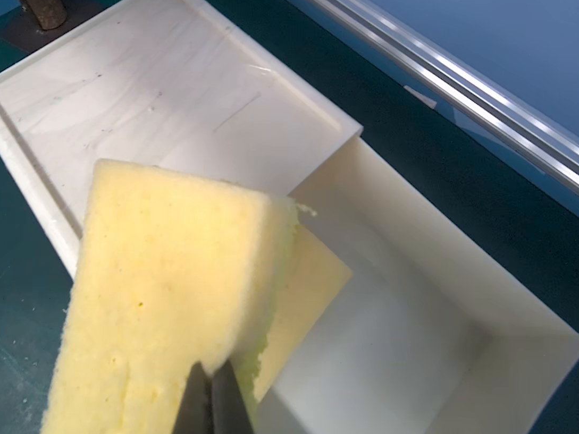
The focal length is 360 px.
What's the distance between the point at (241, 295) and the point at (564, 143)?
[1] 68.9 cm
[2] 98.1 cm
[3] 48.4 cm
3
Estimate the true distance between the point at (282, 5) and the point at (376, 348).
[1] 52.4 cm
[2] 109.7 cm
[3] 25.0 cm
1
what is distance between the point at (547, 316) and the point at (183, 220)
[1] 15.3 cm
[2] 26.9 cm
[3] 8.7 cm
2
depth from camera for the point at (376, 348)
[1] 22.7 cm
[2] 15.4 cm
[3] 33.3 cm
3
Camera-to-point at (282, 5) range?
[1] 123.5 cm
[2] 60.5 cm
2
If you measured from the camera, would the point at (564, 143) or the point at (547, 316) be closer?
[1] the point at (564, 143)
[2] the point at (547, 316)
2
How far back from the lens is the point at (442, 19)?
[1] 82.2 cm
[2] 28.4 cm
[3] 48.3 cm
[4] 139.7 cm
3
